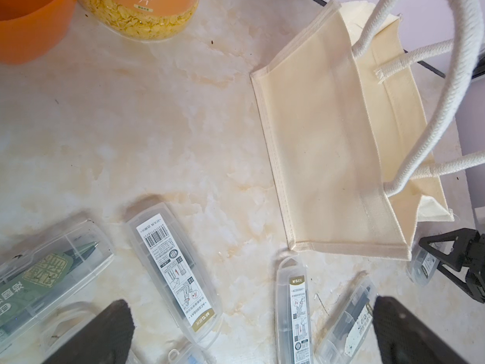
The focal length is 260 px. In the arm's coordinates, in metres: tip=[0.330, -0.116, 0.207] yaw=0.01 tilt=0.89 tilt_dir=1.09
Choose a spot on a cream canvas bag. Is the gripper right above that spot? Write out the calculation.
Cream canvas bag: at (330, 146)
Spot straight below the gripper: (153, 277)
Gap right in the image ≈ 0.146 m
Gap up in the image ≈ 0.119 m
Image right, in the arm's axes = (cos(yaw), sin(yaw)) = (cos(0.01), sin(0.01)) = (1.000, 0.010)
Image up, in the arm's axes = (-sin(yaw), cos(yaw)) = (-0.010, 1.000)
Move = gap right · image right + gap up · image up = 0.146 · (1.000, 0.010) + 0.119 · (-0.010, 1.000) = (0.145, 0.120) m
Goal = tip + move = (0.330, -0.116) + (0.145, 0.120) = (0.475, 0.004) m
Length of the move = √(0.145² + 0.120²) = 0.188 m
Lined up (within 0.02 m)? 0.188 ≥ 0.02, so no
